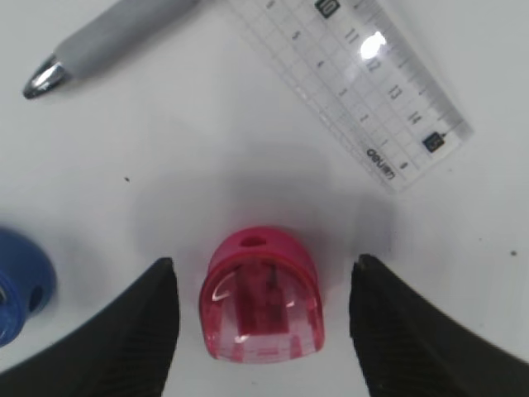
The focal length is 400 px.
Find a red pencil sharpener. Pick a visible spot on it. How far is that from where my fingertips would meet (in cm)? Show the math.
Where the fingertips would meet: at (262, 268), depth ≈ 12.1 cm
Red pencil sharpener: at (260, 298), depth ≈ 12.0 cm
Ahead = object depth - fingertip depth = 12.0 - 12.1 = -0.1 cm
Right of the fingertips ≈ -0.1 cm
Down from the fingertips ≈ 0.9 cm
Distance = √(ahead² + right² + down²) = √((-0.1)² + (-0.1)² + 0.9²) = 0.9 cm
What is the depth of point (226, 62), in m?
0.115
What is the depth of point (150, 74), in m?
0.117
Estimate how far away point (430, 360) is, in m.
0.069
